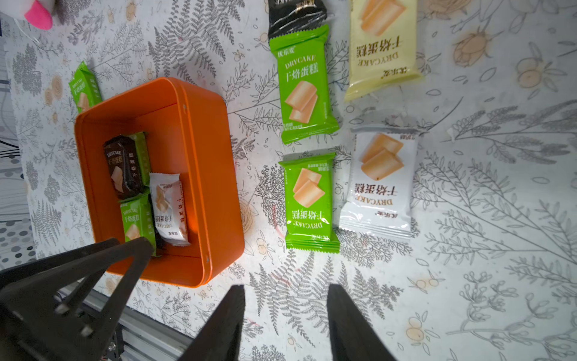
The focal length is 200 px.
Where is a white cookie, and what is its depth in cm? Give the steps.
Pixel: (379, 181)
Opposite edges: (373, 236), (389, 126)
Apparent size = √((389 - 373)² + (236 - 126)²) = 111 px
True size ≈ 8.2 cm
Distance = focal length × true size / apparent size = 200 × 8.2 / 111 = 14.8 cm
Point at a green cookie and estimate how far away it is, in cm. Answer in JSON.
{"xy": [311, 200], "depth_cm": 17.8}
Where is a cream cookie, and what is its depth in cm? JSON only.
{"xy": [382, 47], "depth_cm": 14.5}
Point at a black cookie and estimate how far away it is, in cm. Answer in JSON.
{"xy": [296, 16], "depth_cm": 16.6}
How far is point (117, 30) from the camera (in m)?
0.278
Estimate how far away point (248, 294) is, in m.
0.239
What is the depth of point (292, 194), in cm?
18.5
